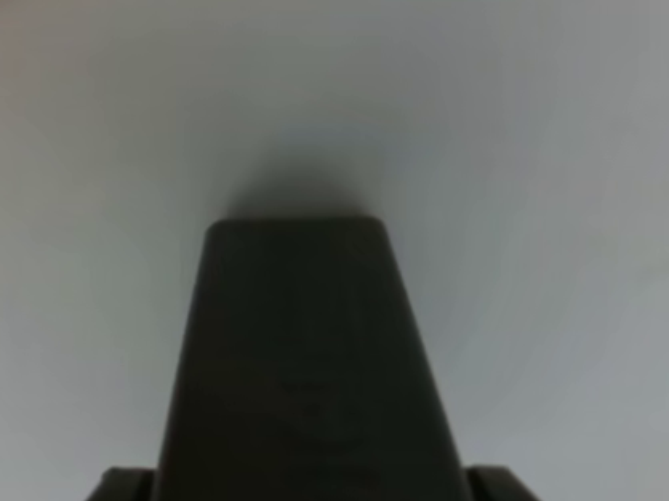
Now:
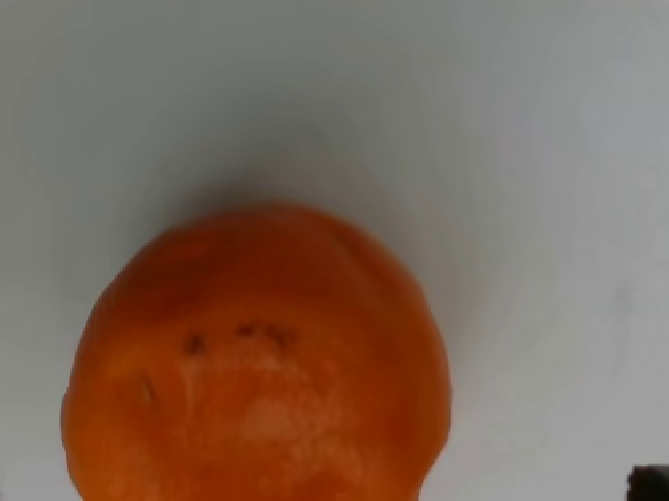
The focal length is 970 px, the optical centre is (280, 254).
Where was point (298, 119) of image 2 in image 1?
out of view
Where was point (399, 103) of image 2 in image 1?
out of view
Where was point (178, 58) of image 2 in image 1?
out of view
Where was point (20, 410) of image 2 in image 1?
out of view
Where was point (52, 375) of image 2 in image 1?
out of view
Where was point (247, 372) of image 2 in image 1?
out of view
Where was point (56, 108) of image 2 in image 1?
out of view
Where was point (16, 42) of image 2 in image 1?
out of view
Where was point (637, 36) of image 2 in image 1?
out of view
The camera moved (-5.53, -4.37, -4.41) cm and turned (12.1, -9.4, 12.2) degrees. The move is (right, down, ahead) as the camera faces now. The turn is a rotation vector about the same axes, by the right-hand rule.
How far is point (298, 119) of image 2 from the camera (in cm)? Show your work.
Match in image 1: out of view, so can't triangulate
Depth ≈ 20.3 cm
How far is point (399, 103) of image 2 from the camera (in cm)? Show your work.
Match in image 1: out of view, so can't triangulate
Depth ≈ 20.1 cm
